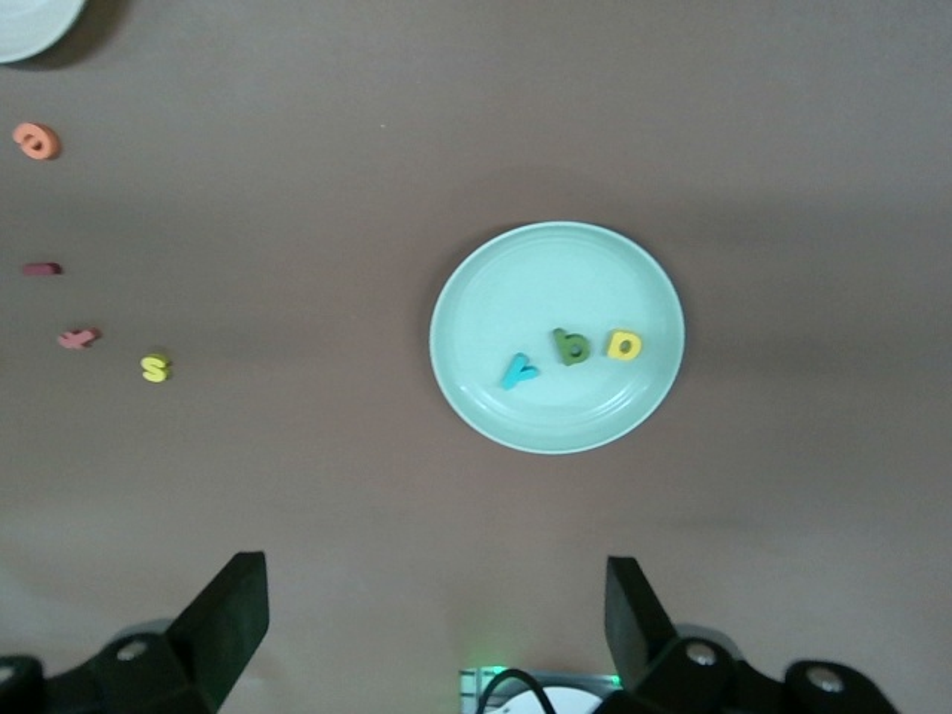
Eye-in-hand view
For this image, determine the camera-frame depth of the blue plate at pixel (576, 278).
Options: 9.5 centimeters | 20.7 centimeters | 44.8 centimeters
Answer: 44.8 centimeters
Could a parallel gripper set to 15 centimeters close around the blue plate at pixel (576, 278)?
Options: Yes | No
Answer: No
